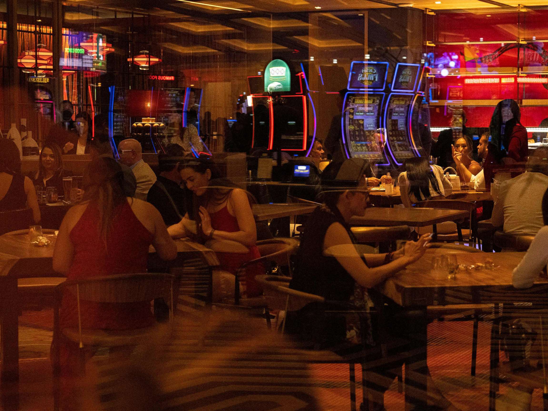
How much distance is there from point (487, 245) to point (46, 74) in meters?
7.68

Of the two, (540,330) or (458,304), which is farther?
(458,304)

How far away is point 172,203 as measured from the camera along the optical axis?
11.8 ft

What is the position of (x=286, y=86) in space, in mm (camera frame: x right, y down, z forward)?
(163, -1520, 8421)

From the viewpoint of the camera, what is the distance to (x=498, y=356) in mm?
2161

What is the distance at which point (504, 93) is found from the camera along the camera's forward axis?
899 centimetres

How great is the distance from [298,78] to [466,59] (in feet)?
8.49

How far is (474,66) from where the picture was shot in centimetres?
920

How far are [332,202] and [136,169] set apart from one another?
8.49 ft

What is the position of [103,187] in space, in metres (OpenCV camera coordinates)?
(-0.62, -0.06, 2.38)

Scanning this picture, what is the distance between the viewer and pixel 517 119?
5.86 m

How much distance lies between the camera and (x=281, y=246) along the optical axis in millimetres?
3205

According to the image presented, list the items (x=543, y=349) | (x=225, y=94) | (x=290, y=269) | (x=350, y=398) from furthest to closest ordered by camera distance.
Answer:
(x=225, y=94) → (x=290, y=269) → (x=350, y=398) → (x=543, y=349)

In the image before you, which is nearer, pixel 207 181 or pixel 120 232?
pixel 120 232

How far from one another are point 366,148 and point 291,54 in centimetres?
536

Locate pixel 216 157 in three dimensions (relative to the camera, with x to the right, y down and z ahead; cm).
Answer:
(-82, -68, 932)

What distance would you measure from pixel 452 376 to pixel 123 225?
1.45 metres

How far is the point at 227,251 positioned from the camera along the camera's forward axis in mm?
2999

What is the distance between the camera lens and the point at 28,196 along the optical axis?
12.9 feet

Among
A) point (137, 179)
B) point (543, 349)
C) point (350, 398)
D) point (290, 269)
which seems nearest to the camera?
point (543, 349)

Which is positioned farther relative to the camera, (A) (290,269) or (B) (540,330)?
(A) (290,269)

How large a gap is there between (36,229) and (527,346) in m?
2.05

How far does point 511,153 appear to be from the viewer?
5.78 m
